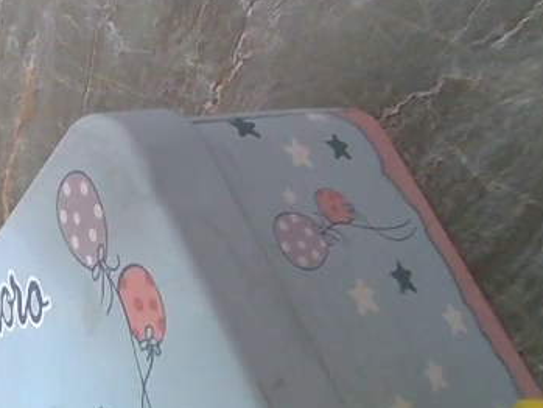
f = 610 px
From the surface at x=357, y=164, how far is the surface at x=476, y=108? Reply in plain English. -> The segment joining the surface at x=357, y=164 and the surface at x=476, y=108 has a length of 2.8 cm.
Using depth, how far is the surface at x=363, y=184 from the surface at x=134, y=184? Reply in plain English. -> The surface at x=363, y=184 and the surface at x=134, y=184 are 5.5 cm apart.
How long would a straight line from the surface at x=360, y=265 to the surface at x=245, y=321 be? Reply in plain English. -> The surface at x=245, y=321 lies at a distance from the surface at x=360, y=265 of about 3.4 cm.
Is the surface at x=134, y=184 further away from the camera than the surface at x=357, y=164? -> no
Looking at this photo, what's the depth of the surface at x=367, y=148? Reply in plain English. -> The range from the camera to the surface at x=367, y=148 is 13.8 cm.
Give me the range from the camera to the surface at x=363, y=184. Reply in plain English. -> Seen from the camera, the surface at x=363, y=184 lies at a depth of 12.9 cm.
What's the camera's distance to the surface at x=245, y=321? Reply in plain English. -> The surface at x=245, y=321 lies at roughly 8.7 cm from the camera.
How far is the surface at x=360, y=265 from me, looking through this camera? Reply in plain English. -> The estimated depth of the surface at x=360, y=265 from the camera is 11.4 cm.
